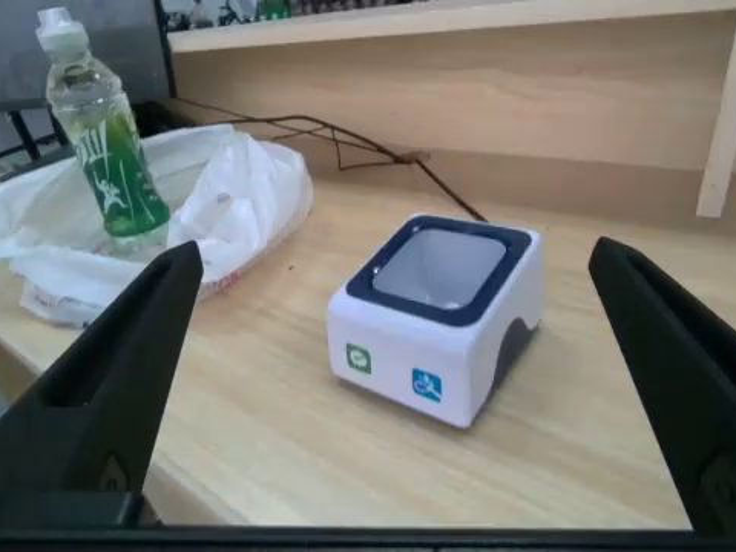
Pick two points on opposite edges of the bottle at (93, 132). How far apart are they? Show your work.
Physical span ≈ 6.1 cm
Opposite edges: (71, 141), (132, 119)
Apparent span = √((132 − 71)² + (141 − 119)²) = 65 px
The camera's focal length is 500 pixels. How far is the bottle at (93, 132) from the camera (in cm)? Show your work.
Depth = focal length × physical span / apparent span = 500 × 6.1 / 65 = 46.9 cm
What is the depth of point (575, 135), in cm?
55.0
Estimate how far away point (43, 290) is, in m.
0.457
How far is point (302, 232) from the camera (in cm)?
51.7
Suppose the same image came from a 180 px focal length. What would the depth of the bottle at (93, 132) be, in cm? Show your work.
Depth = focal length × physical span / apparent span = 180 × 6.1 / 65 = 16.9 cm
